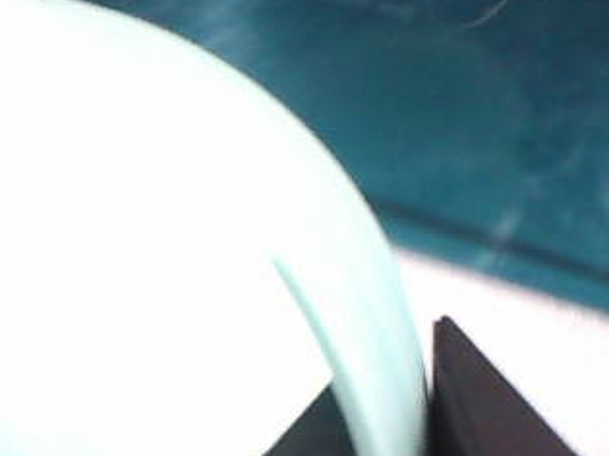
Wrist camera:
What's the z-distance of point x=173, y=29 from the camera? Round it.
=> Approximately 0.25m.
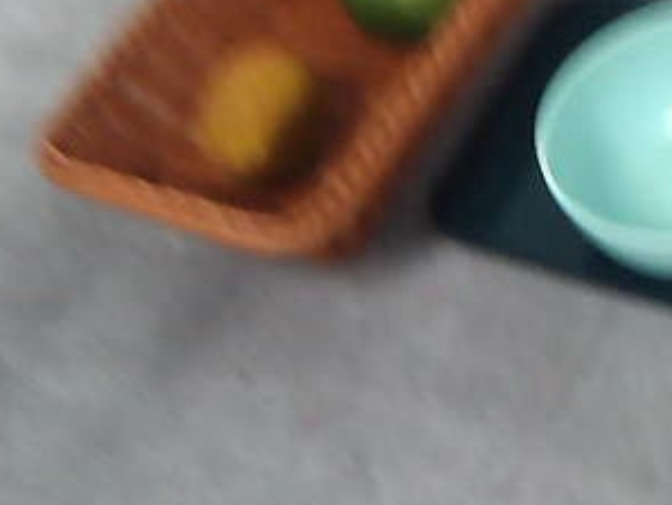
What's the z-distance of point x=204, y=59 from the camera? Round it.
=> Approximately 0.56m.
